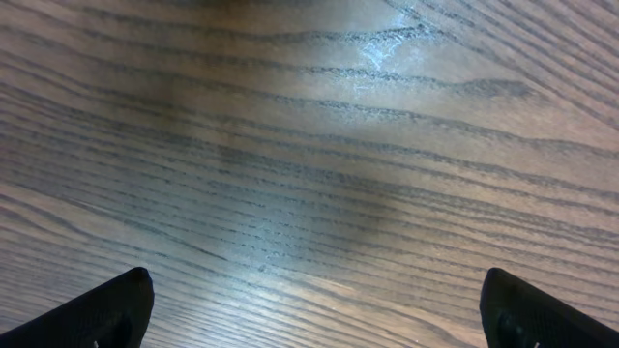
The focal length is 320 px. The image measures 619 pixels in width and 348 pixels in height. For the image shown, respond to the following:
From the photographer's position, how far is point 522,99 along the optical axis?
12.9cm

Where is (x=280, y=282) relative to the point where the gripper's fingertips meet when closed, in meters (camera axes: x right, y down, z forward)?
(-0.014, 0.020, 0.060)

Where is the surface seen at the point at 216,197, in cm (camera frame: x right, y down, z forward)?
(-4.1, 1.0, 13.6)

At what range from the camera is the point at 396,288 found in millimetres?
163

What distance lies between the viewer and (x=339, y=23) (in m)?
0.114

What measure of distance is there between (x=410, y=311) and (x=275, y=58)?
146mm

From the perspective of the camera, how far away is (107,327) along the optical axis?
3.01 inches

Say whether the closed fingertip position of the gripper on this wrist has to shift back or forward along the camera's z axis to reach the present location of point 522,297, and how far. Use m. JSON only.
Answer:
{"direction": "back", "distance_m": 0.021}

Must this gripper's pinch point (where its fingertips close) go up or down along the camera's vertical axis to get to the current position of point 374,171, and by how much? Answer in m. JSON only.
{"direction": "up", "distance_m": 0.035}

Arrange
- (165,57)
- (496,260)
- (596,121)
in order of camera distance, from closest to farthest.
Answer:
1. (165,57)
2. (596,121)
3. (496,260)

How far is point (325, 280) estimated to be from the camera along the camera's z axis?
0.157 metres

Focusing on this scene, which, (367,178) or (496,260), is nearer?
(367,178)

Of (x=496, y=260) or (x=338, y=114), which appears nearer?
(x=338, y=114)

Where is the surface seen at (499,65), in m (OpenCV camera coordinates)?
(0.075, -0.043, 0.124)

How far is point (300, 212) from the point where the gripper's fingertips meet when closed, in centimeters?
4.9

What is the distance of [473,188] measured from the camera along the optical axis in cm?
14.4

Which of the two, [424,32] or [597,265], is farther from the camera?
[597,265]

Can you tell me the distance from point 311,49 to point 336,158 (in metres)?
0.044

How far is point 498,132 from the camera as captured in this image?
13.4 centimetres

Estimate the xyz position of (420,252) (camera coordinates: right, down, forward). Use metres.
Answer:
(0.054, 0.039, 0.155)

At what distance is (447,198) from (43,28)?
17.1 centimetres

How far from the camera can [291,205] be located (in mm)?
140

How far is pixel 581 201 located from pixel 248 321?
0.580 ft

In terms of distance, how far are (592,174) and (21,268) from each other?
26.7 cm

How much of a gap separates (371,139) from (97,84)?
10.7cm

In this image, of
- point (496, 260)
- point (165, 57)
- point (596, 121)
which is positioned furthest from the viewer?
point (496, 260)

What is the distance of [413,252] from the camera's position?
15.5cm
